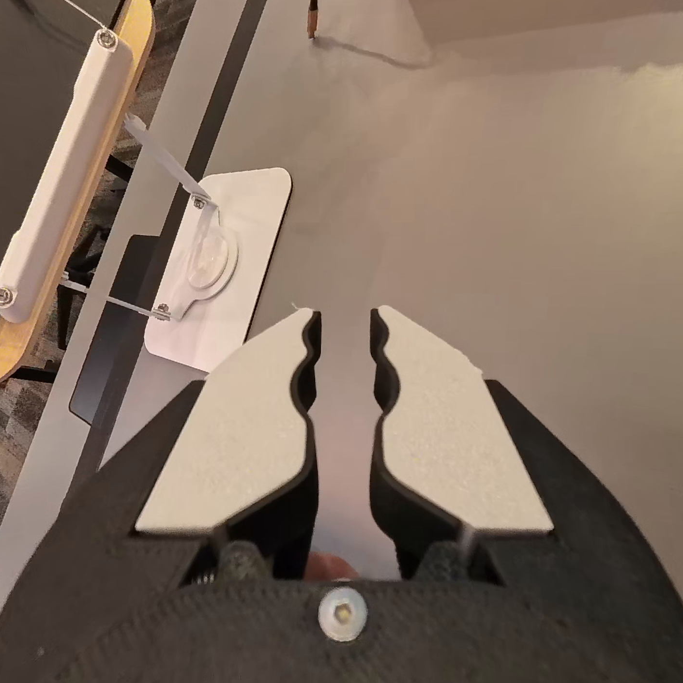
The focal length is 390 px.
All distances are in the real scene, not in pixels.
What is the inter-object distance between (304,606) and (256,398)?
0.046 meters

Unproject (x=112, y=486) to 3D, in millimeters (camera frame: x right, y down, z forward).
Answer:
(-41, 26, 69)

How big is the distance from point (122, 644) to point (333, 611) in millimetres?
25

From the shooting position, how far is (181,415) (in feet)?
0.275

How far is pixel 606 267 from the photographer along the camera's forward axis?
23.8cm

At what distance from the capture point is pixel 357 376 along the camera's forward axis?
31.0 cm

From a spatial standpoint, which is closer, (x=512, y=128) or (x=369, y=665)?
(x=369, y=665)

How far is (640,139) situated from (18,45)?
1.383ft

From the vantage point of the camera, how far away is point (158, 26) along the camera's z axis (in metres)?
2.456

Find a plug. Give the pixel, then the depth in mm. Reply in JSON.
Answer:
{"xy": [311, 22], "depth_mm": 436}

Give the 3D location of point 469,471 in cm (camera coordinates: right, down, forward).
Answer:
(2.3, 2.4, 7.1)

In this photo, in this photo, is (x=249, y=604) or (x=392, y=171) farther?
(x=392, y=171)

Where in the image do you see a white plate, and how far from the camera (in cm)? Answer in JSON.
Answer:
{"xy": [254, 200], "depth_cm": 42.5}

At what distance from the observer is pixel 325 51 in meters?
0.430

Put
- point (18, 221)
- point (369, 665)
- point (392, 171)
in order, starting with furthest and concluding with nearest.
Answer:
point (392, 171)
point (18, 221)
point (369, 665)

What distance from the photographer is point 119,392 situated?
1.561 ft

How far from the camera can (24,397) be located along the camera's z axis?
214.1cm

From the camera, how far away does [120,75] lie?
286mm

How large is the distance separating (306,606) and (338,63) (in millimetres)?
488
